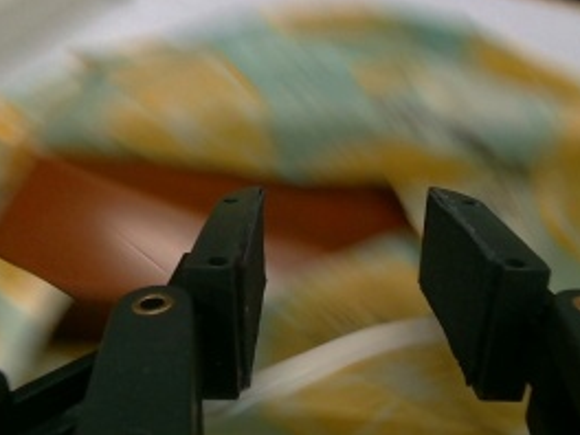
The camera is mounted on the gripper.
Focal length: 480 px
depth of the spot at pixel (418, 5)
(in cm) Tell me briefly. The spot at pixel (418, 5) sits 32.9 centimetres from the camera.
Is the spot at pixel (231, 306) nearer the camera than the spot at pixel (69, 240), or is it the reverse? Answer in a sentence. Measured from the camera, the closer of the spot at pixel (231, 306) and the spot at pixel (69, 240) is the spot at pixel (231, 306).
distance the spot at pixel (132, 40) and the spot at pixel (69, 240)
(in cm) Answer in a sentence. The vector from the spot at pixel (132, 40) to the spot at pixel (69, 240) has a length of 16.5 centimetres.
